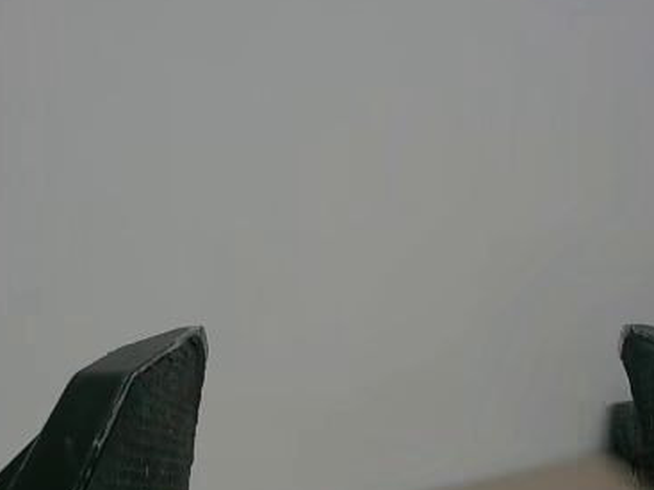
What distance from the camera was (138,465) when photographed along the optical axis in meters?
0.075

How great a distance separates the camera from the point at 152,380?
83mm

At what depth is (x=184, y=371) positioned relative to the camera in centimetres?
9.6

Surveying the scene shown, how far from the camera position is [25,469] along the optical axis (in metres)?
0.066

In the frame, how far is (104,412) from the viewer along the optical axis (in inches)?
2.81

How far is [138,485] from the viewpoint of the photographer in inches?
2.93

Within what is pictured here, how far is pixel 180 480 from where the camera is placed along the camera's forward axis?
0.297ft
